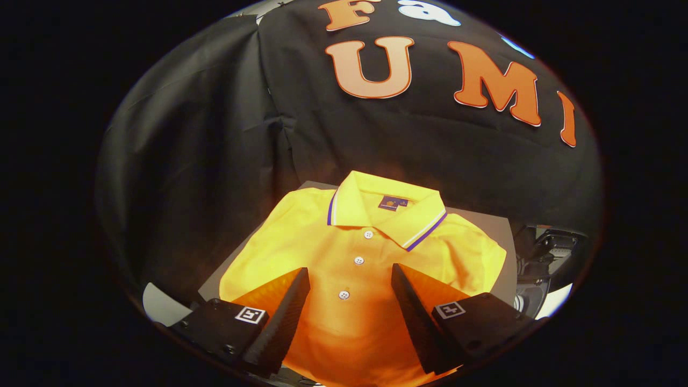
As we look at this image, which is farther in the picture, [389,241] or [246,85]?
[246,85]

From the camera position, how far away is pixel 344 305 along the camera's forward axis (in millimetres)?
132

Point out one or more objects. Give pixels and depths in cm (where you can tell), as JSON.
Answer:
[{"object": "worktop", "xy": [492, 228], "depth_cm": 21.8}, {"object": "folded shirt", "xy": [360, 252]}]

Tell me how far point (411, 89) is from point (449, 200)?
22.23 inches

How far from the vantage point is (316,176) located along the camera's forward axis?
38.10 inches

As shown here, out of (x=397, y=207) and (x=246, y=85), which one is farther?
(x=246, y=85)

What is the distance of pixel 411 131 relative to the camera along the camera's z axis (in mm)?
598

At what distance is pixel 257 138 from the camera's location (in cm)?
61.2

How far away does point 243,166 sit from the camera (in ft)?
1.99

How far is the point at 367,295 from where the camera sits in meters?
0.14

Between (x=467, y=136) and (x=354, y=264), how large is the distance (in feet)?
2.08

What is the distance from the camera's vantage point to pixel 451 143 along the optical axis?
54.9 cm

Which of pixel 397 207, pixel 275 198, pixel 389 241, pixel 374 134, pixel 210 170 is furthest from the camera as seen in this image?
pixel 275 198

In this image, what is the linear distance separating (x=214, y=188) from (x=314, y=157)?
0.54 m

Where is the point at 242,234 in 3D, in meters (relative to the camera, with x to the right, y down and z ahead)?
(-0.472, 0.171, 0.676)

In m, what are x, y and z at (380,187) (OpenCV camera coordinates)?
(0.055, -0.027, 0.300)

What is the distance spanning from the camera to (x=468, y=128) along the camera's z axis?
1.540ft

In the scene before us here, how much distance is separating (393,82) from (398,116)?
16.1 cm
